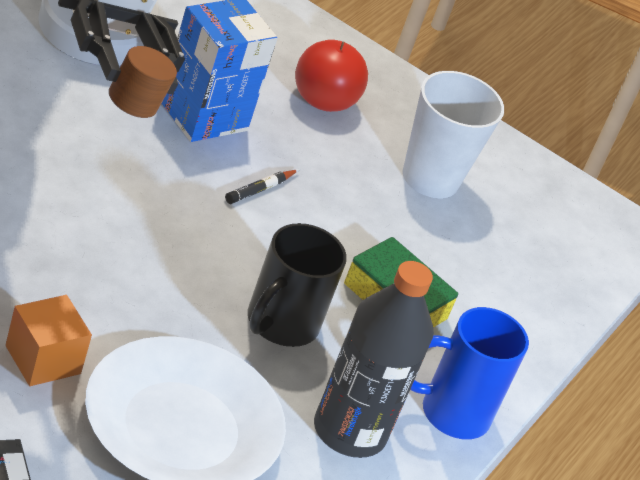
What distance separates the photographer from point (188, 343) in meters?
1.836

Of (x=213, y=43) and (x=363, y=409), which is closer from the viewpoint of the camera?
(x=363, y=409)

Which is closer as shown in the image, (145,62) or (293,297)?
(145,62)

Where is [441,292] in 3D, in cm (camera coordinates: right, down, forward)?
(11.6, 5.0, 195.5)

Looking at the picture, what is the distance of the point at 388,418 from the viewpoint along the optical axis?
1.792m

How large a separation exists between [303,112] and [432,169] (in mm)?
165

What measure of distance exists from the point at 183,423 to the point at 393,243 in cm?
31.8

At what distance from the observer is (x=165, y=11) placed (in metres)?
2.225

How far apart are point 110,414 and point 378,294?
0.254 metres

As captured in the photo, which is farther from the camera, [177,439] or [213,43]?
[213,43]

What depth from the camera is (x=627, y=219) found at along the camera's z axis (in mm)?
2177

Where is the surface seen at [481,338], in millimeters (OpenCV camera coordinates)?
(148, 90, 1873)

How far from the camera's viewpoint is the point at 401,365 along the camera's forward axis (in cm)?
174.2

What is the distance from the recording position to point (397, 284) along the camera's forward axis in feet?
5.624

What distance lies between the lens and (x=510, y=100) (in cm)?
381.3

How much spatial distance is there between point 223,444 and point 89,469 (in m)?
0.125

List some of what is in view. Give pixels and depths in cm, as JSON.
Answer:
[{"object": "plate", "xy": [185, 411], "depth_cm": 179.9}, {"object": "cylinder", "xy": [142, 82], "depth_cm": 164.1}]

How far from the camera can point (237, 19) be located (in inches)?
80.12
